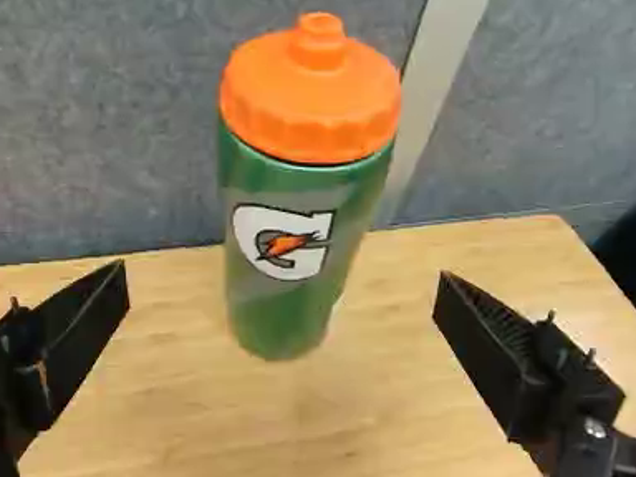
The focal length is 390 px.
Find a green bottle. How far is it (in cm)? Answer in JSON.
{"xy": [310, 98], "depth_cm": 13.2}
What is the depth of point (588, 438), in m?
0.098
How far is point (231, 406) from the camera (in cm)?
24.9
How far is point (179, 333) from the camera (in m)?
0.278
